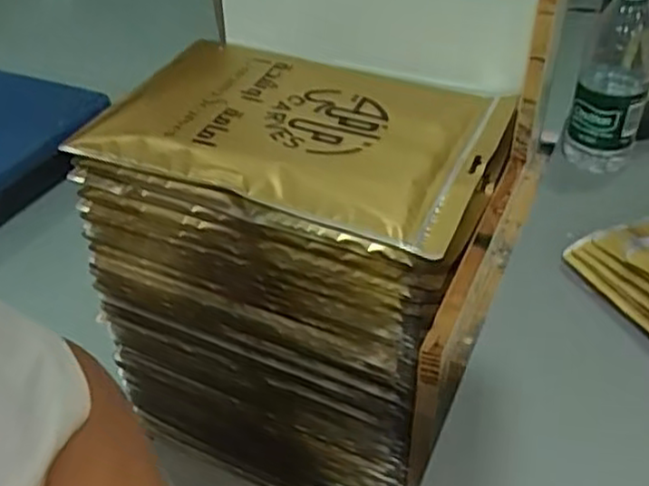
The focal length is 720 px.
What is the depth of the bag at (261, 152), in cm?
66.4
